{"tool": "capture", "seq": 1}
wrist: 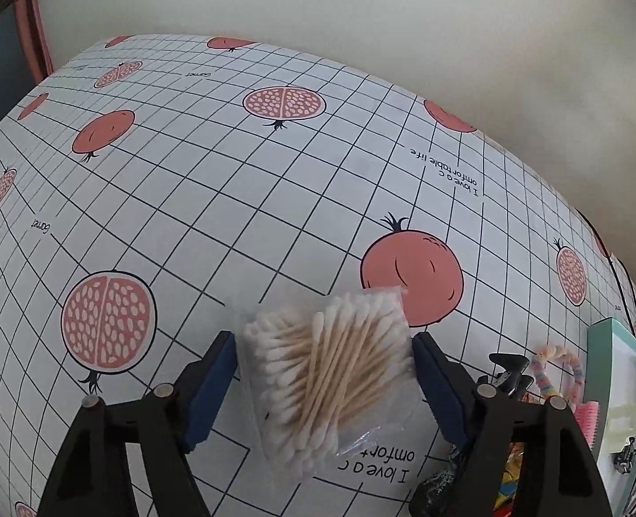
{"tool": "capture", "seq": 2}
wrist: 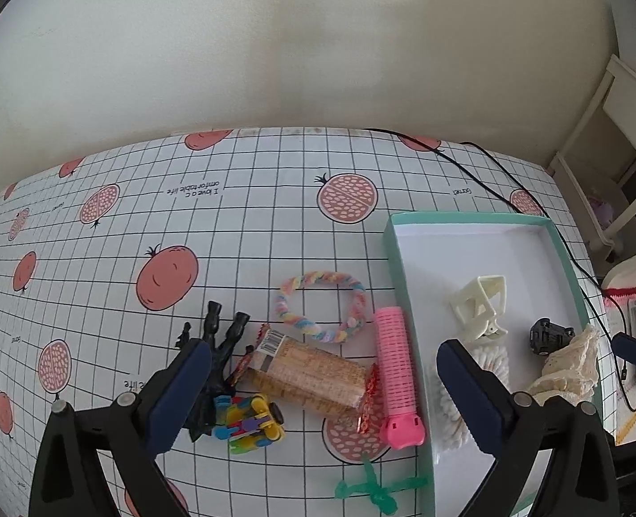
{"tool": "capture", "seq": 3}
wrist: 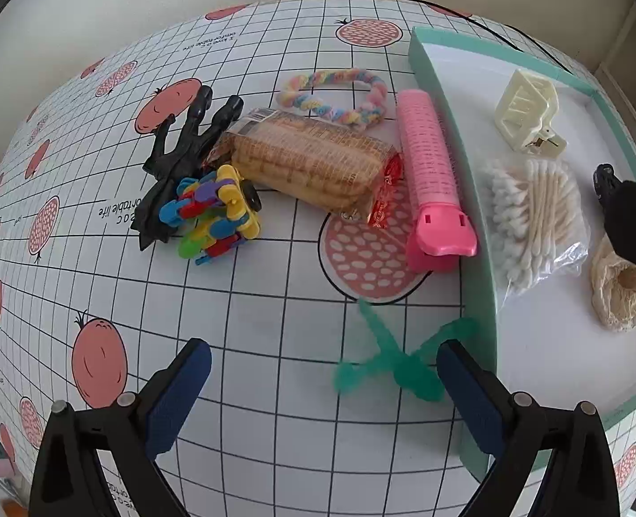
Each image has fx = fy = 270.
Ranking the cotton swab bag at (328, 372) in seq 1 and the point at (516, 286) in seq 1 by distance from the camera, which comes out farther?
the point at (516, 286) in seq 1
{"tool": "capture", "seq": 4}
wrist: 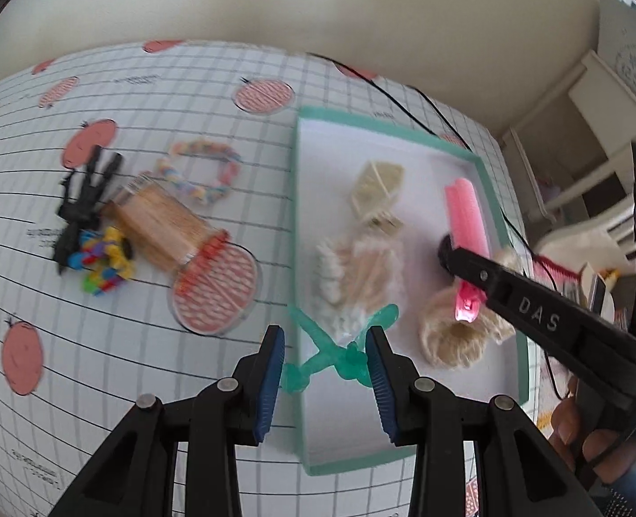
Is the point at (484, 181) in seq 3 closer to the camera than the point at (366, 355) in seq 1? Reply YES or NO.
NO
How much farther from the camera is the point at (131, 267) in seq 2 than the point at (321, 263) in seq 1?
8 cm
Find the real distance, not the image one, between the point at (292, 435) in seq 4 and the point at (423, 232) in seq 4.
around 21 cm
